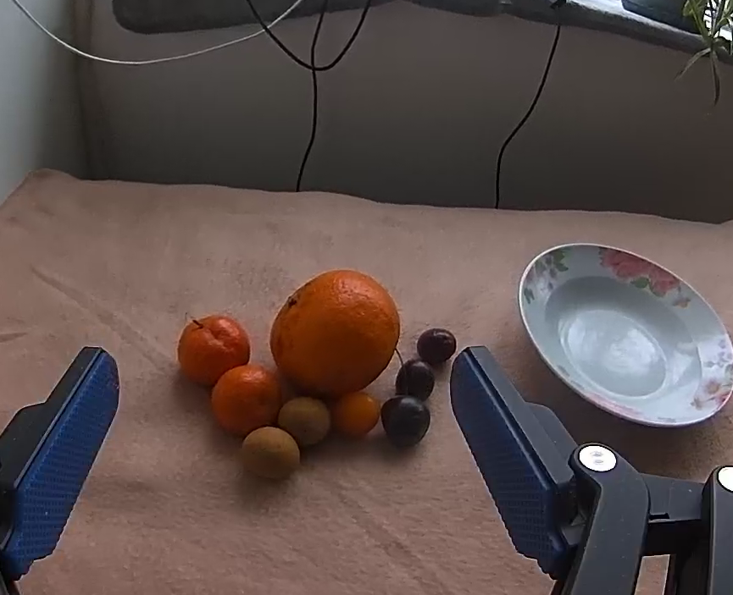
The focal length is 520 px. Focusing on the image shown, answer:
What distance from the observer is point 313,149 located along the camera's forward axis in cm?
56.4

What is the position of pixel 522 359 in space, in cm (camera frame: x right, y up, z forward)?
(10.5, -4.3, 33.9)

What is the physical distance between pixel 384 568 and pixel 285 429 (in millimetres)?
86

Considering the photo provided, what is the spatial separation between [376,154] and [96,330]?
0.381 metres

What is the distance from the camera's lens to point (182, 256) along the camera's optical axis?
36.6 centimetres

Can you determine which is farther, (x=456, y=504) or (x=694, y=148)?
(x=694, y=148)

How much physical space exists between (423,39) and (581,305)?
1.055ft

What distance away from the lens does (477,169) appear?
601 millimetres

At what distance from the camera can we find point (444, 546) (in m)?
0.231

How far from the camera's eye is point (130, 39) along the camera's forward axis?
0.468 m

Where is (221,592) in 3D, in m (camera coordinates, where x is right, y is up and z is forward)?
(-0.056, -0.132, 0.195)

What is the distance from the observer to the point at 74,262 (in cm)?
33.9

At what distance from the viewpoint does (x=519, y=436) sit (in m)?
0.090

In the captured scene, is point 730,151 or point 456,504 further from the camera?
point 730,151

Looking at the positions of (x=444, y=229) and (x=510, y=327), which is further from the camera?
(x=444, y=229)

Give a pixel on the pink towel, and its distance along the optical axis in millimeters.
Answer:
[296, 542], 223 millimeters

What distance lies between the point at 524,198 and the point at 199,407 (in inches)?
19.66

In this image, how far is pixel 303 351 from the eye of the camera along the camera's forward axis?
0.267m
